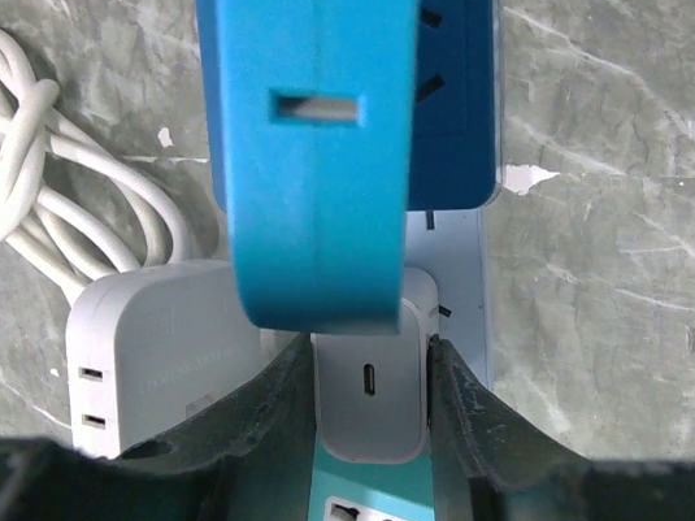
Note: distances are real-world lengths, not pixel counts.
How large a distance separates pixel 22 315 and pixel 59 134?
100mm

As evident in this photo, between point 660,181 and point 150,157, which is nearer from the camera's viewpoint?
point 660,181

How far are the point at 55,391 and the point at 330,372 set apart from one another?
0.199 metres

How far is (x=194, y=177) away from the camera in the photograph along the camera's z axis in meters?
0.232

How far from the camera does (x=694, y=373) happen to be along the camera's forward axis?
0.169m

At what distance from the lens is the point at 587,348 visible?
0.181 metres

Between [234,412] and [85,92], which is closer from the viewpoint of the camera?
[234,412]

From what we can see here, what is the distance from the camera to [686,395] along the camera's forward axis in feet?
0.561

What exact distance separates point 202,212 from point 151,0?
8.4 centimetres

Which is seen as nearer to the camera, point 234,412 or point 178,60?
point 234,412

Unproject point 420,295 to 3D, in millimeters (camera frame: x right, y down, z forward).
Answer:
(18, 9, 138)

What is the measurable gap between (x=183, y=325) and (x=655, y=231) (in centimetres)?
14.7

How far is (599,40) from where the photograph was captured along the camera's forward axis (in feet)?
0.552

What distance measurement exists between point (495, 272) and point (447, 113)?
3.88 inches

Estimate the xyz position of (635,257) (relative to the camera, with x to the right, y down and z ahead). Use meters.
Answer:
(0.093, -0.001, 0.172)

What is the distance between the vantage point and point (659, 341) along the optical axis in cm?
17.2

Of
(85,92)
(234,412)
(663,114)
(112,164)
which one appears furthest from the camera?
(85,92)

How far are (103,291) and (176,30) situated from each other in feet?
0.402

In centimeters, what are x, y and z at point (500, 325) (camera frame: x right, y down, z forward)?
(5.4, 2.3, 19.2)

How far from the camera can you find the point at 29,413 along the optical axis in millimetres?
288

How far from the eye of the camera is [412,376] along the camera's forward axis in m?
0.131

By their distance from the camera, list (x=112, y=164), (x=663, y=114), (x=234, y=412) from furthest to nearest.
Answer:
(x=112, y=164) → (x=663, y=114) → (x=234, y=412)

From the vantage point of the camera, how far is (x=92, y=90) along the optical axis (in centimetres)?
24.5
